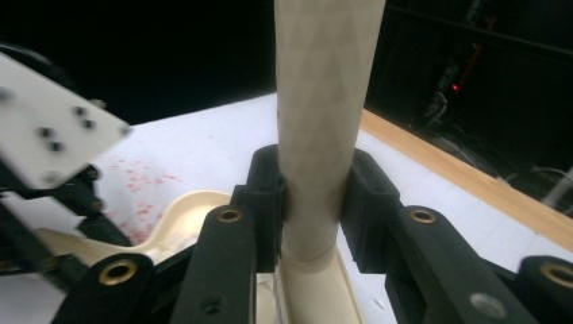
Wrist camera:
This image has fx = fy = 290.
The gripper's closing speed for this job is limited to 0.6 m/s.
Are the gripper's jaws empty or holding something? The gripper's jaws are holding something.
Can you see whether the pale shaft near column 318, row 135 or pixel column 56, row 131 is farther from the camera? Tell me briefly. The more distant is pixel column 56, row 131.
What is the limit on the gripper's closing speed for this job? 0.6 m/s.
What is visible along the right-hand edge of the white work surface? It is a light brown strip that appears to be wooden edging.
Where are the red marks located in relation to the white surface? On the white surface.
